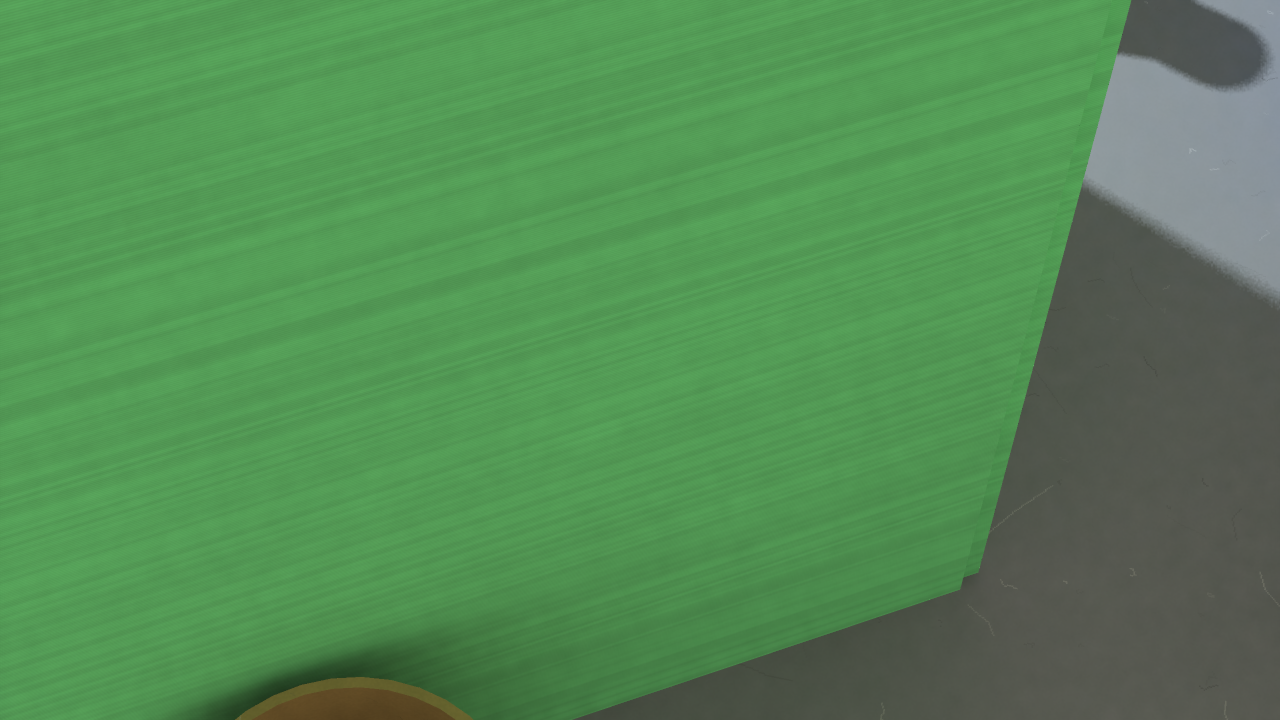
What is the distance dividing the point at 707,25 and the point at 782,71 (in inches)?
1.10

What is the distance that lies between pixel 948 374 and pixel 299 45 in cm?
25.0

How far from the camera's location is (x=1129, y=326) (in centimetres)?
82.9

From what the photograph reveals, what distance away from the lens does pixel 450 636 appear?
0.675 m

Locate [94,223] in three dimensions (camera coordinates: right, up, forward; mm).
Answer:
(-106, 26, 485)

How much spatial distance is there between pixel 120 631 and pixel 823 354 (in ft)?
0.611

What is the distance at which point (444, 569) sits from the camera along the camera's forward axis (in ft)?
2.115

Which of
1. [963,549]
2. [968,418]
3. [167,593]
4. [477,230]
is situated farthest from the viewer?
[963,549]

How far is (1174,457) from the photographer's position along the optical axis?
2.627 feet

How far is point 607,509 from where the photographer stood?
0.650m

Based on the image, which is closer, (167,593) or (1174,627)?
(167,593)

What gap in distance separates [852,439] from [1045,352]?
0.569ft

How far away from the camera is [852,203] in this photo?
576 mm

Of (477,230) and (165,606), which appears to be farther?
(165,606)

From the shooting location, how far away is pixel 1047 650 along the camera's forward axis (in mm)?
762

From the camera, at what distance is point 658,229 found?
1.825 feet

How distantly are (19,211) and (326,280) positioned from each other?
0.075m

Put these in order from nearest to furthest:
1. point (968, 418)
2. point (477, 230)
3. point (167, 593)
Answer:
point (477, 230), point (167, 593), point (968, 418)

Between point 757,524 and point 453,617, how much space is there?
88 millimetres

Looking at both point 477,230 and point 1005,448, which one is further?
point 1005,448

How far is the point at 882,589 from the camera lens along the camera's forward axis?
752mm

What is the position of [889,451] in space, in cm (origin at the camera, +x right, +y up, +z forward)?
(6.8, -2.5, 68.2)

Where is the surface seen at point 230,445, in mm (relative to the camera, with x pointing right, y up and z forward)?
(-92, -19, 563)
